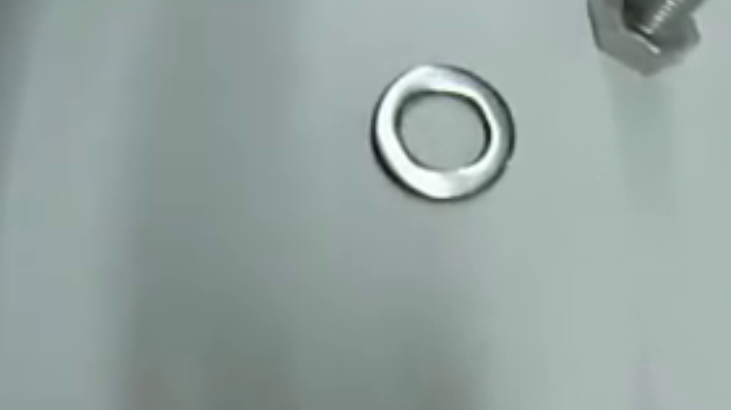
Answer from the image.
Input: If a robot misplaced the large bolt at 640,6 onto the washer at 432,79's location, which direction in the image fixes it, right or left?
Output: right
Input: Poking the large bolt at 640,6 so it drifts away from the washer at 432,79: right or left side, as the camera sees it?
Output: left
Input: Sweeping your gaze down the frame from its upper edge, which would you notice first, the washer at 432,79 or the large bolt at 640,6?
Output: the large bolt
